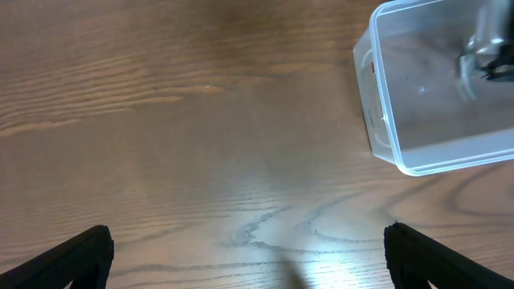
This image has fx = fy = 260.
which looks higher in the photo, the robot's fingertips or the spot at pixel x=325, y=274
The robot's fingertips are higher in the photo.

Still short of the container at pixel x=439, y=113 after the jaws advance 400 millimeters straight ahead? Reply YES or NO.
NO

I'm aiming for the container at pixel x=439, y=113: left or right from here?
Pretty sure it's right.

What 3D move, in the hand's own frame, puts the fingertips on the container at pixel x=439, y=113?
Go 255 millimeters right, 48 millimeters down and 276 millimeters forward.

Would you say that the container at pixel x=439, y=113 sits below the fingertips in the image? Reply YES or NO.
NO.

